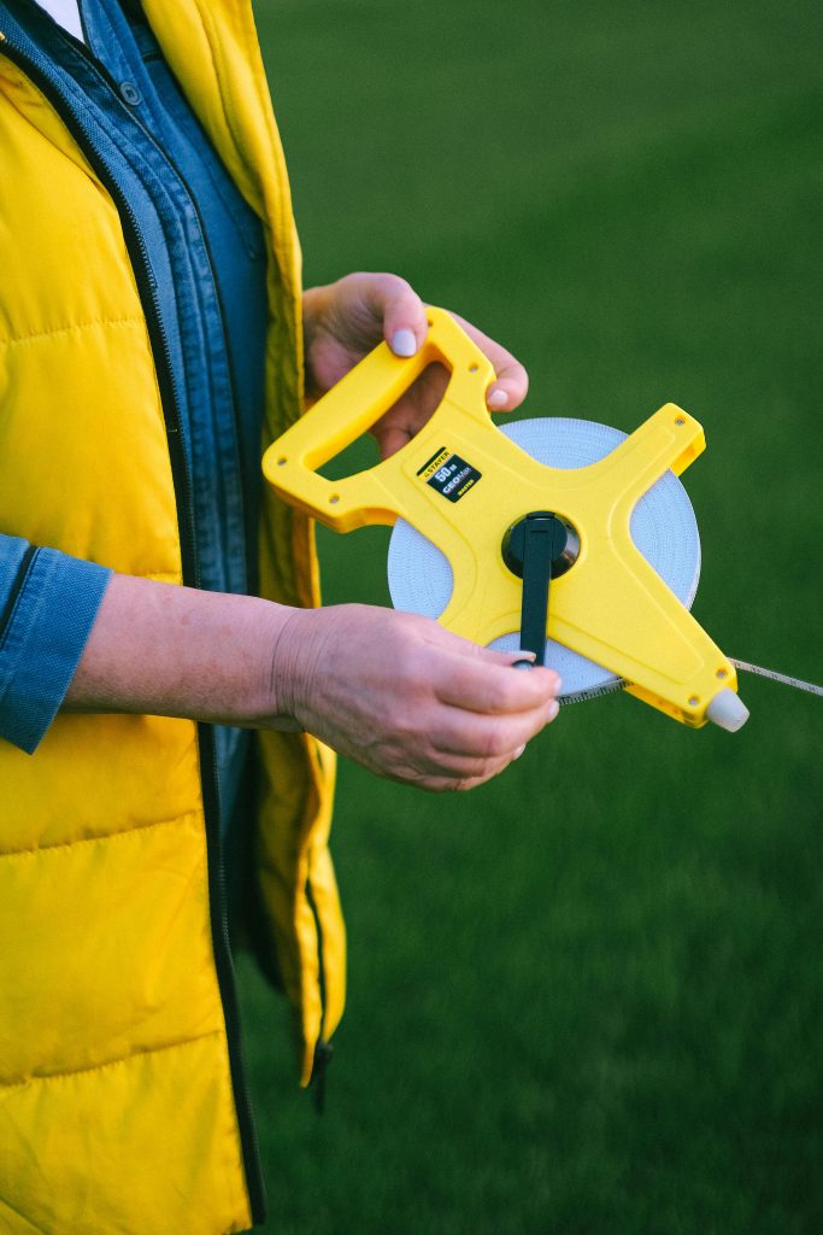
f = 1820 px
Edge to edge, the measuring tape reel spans 15.2 centimeters.
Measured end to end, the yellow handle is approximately 12.7 centimeters.
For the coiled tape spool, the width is 15.4 centimeters.
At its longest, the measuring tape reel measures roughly 25.9 centimeters.
